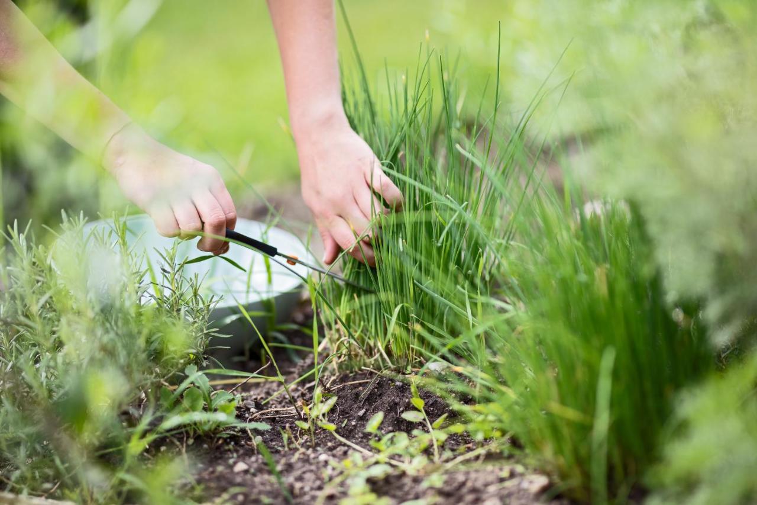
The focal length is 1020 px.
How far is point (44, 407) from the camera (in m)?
0.868
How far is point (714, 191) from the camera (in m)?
0.774
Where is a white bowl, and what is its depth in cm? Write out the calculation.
Pixel: (230, 280)
Edges: (87, 224), (294, 308)
Size in pixels = √((294 − 87)² + (308 − 224)²) = 223 px
Actual size ≈ 27.0 cm
Distance from the camera = focal length × actual size / size in pixels = 1020 × 27.0 / 223 = 123.5 cm
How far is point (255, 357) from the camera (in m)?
1.221
